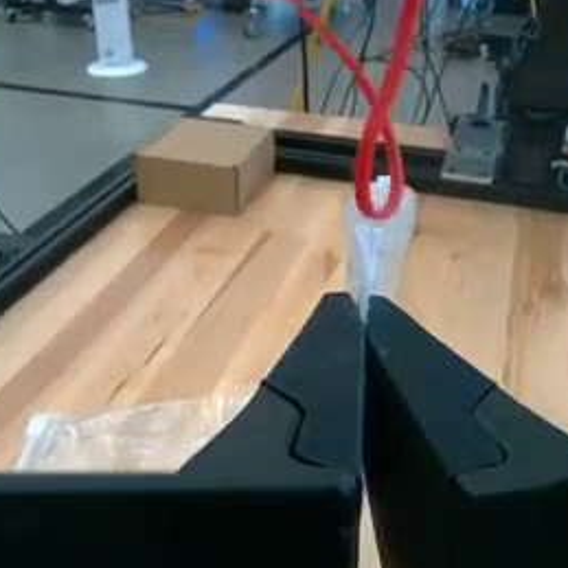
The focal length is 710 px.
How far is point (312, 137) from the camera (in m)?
0.794
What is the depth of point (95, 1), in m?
3.453
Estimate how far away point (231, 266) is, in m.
0.595
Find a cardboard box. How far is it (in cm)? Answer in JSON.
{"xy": [205, 167], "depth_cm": 66.0}
